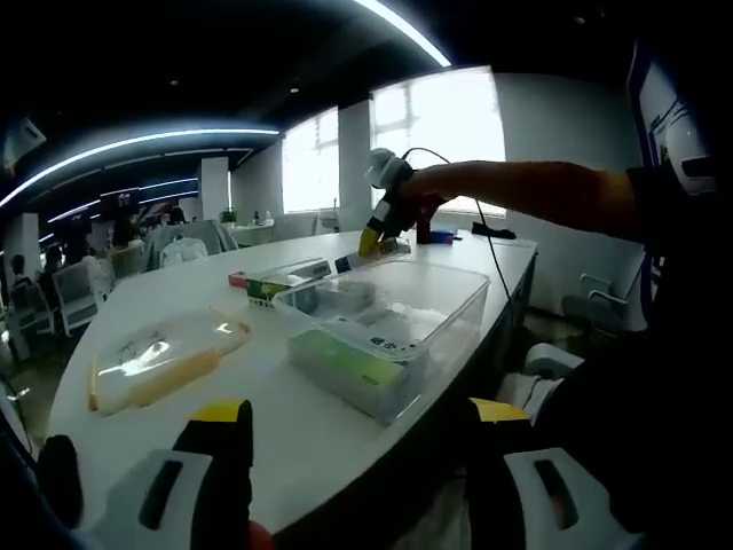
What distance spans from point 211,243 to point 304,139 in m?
3.48

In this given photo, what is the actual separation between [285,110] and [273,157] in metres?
1.24

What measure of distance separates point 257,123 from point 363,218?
2.98 meters

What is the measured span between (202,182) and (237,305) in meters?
5.84

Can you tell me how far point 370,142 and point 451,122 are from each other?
1.11 m

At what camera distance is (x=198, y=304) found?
40.5 cm

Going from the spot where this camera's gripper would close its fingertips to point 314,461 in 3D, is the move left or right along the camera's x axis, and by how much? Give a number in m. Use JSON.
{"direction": "left", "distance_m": 0.032}

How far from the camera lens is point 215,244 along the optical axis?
46.16 inches

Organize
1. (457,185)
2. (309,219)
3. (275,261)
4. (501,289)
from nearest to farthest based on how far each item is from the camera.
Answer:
(457,185)
(501,289)
(275,261)
(309,219)

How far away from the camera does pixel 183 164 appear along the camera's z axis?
4.05 metres

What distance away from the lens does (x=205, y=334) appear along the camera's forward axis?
0.887ft

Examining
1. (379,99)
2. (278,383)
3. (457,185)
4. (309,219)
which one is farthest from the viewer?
(379,99)

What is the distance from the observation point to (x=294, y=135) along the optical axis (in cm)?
376.2

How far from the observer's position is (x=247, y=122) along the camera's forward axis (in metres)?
3.27

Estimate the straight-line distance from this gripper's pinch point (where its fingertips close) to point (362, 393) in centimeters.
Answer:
5.9

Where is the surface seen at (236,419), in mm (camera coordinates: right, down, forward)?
(-49, 49, 73)

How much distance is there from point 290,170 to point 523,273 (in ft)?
14.89

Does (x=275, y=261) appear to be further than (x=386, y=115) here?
No

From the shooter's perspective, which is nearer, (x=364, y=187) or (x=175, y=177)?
(x=364, y=187)

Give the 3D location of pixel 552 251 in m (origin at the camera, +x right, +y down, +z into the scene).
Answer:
(1.735, -0.356, 1.726)

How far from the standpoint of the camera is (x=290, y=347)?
0.777ft

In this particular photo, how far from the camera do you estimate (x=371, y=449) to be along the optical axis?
145 millimetres

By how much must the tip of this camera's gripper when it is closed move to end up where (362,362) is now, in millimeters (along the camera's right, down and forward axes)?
(1, 9, 69)

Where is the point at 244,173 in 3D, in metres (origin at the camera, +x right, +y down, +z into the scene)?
(-3.106, -3.005, 5.193)

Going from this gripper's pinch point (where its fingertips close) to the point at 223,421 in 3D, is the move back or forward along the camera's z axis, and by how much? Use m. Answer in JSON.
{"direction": "back", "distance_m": 0.053}

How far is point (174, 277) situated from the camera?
623mm

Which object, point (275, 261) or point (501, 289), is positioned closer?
point (501, 289)
